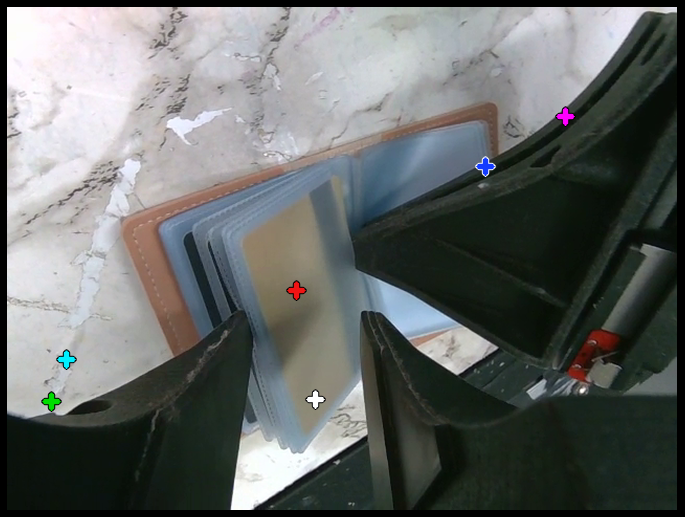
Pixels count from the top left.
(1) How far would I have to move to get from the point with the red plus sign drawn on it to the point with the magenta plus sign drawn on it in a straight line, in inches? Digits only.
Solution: 4.2
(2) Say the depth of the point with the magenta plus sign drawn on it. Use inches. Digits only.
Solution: 5.7
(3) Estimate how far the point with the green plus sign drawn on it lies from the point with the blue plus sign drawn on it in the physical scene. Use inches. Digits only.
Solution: 6.8
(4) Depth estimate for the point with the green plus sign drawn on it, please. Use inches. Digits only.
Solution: 6.1
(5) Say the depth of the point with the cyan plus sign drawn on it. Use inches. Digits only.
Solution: 6.0
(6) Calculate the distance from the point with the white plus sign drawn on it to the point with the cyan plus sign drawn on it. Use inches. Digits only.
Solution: 3.6
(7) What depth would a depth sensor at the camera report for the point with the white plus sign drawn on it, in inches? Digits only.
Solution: 7.1
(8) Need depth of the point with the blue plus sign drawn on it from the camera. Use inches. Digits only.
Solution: 6.3
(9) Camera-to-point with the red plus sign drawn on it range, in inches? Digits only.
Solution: 6.4
